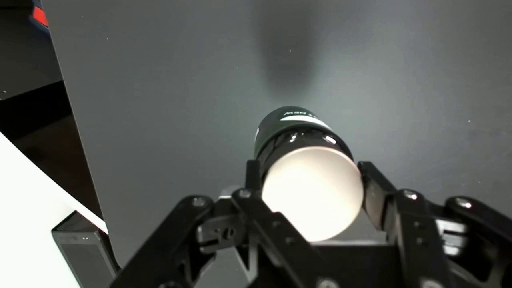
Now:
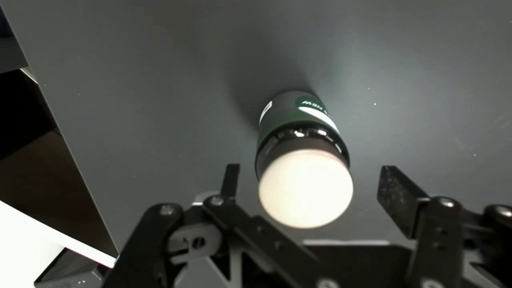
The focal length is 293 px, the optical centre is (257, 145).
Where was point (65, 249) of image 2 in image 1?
[75, 211]
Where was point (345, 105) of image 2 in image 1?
hidden
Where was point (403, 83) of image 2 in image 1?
hidden
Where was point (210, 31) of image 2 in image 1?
[172, 130]
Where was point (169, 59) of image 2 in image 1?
[149, 138]
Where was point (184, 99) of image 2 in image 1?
[155, 159]
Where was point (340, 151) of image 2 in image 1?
moved
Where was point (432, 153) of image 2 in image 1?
hidden
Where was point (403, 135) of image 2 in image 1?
hidden
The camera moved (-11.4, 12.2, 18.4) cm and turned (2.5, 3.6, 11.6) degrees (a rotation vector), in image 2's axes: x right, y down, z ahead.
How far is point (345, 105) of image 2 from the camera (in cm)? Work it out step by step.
Match in image 1: hidden, so can't triangulate
Depth by eye ~ 26.8 cm
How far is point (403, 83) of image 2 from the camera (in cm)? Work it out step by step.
Match in image 1: hidden, so can't triangulate
Depth by eye ~ 25.7 cm
